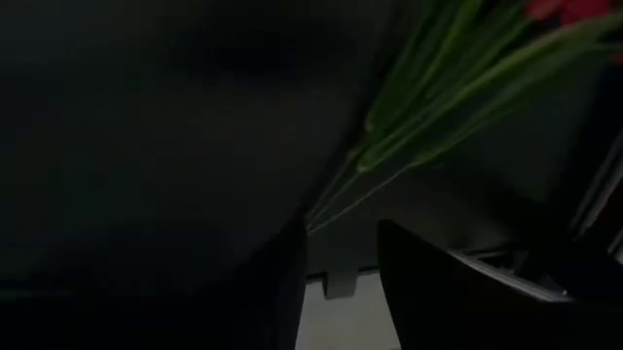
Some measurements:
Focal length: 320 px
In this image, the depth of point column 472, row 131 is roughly 7.3 inches.
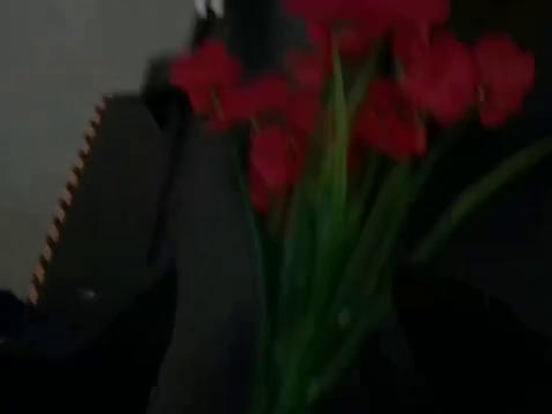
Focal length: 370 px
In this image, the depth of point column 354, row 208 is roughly 4.9 inches.
